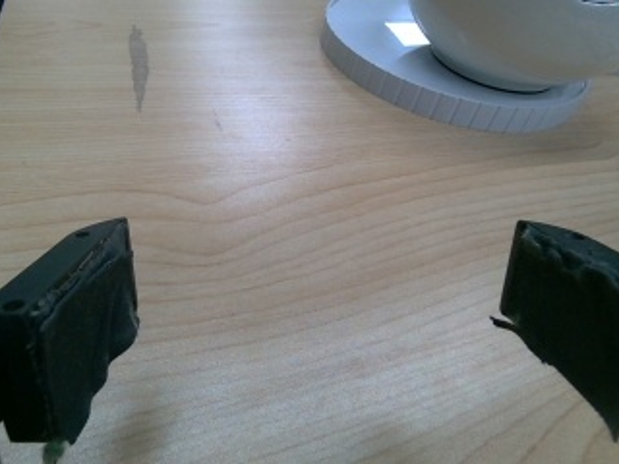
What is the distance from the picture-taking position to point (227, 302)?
0.434 ft

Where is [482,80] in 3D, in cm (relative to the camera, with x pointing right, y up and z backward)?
(9.3, 8.2, -23.4)

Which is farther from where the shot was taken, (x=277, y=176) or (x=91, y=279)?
(x=277, y=176)

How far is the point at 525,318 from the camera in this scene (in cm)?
9.2

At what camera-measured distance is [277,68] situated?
242 mm

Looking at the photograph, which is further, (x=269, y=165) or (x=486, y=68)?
(x=486, y=68)

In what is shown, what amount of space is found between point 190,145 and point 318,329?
10.0cm

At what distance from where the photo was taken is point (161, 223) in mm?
149

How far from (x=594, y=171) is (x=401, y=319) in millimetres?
154

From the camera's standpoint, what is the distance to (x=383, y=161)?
19.8 centimetres

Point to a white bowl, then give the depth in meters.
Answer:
(534, 39), 0.197 meters

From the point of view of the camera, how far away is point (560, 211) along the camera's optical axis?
19.5 centimetres

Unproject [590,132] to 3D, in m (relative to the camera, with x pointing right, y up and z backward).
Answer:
(0.160, 0.057, -0.251)

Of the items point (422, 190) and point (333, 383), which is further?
point (422, 190)

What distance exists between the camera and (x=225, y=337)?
124mm

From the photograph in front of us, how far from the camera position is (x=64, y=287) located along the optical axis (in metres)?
0.06

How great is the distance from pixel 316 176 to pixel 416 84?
8.7cm

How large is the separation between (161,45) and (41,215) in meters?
0.14
